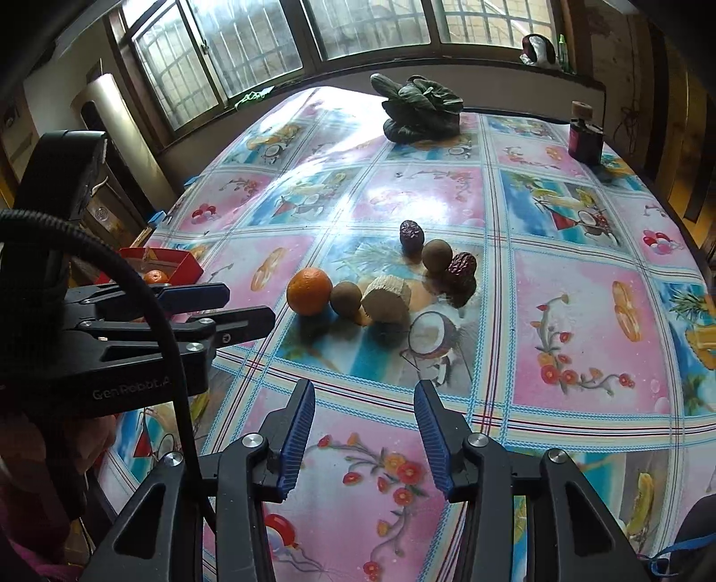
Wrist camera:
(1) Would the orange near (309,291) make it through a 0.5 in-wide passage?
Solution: No
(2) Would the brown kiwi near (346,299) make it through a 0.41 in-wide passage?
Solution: No
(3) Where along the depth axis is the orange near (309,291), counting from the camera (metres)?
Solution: Roughly 0.176 m from the viewpoint.
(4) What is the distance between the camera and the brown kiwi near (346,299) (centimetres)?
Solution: Roughly 17.6 cm.
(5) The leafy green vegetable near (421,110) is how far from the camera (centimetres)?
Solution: Around 32.2 cm.
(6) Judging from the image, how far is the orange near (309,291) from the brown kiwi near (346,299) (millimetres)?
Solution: Somewhere around 24 mm.
